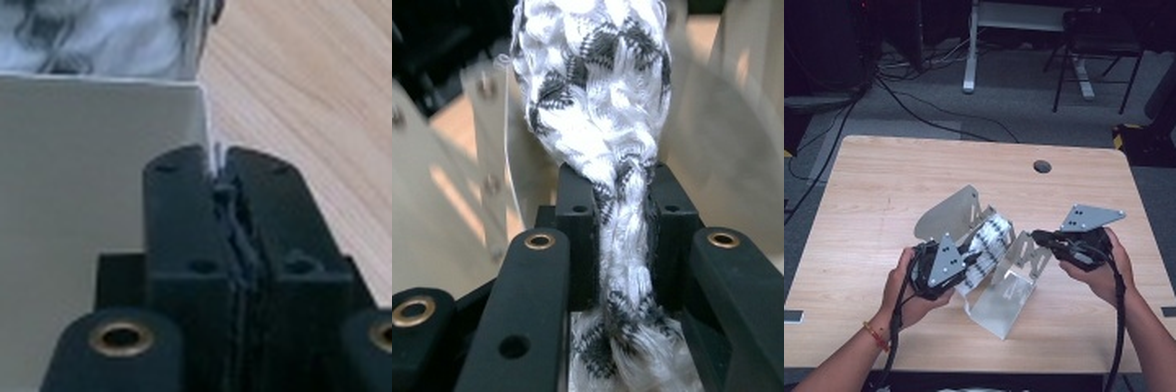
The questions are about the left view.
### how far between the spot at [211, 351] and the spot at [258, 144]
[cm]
24.1 centimetres.

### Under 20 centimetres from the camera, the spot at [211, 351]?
Yes.

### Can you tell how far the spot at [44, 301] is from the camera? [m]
0.191 metres.

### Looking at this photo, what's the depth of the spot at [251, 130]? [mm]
319 millimetres.

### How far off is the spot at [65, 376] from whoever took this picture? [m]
0.066 metres.

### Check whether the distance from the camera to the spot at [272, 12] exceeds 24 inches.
No.

